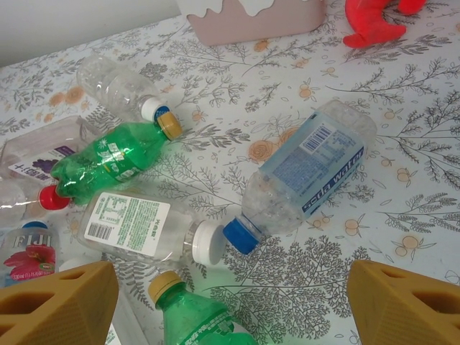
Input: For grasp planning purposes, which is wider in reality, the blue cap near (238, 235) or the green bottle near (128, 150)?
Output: The green bottle.
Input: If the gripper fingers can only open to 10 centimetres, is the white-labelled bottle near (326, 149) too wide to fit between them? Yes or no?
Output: No.
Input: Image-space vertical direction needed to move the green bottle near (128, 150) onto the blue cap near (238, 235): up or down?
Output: Down.
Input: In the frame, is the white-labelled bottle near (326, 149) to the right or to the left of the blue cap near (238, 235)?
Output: Right.
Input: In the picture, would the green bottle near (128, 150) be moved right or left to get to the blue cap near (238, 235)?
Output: Right.
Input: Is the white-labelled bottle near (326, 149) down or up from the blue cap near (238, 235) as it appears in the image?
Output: Up.
